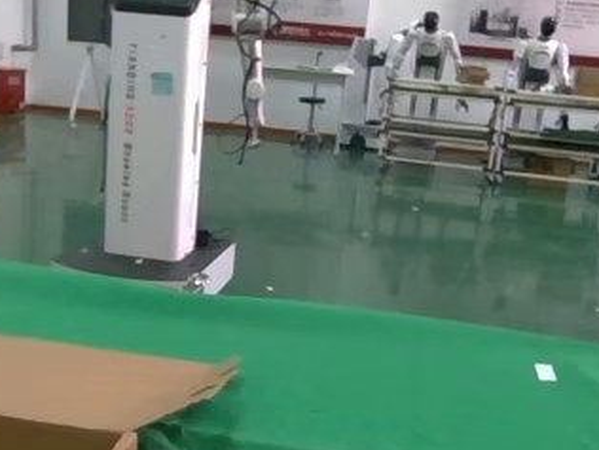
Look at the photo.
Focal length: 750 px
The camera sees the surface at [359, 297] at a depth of 3.26 metres.
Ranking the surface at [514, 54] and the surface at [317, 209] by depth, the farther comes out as the surface at [514, 54].
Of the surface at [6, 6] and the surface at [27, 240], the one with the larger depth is the surface at [6, 6].
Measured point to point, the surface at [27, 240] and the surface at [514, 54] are 4.17 metres apart.
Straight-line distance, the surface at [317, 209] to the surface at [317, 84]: 2.16 metres.
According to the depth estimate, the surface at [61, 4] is 6.86 metres from the camera.
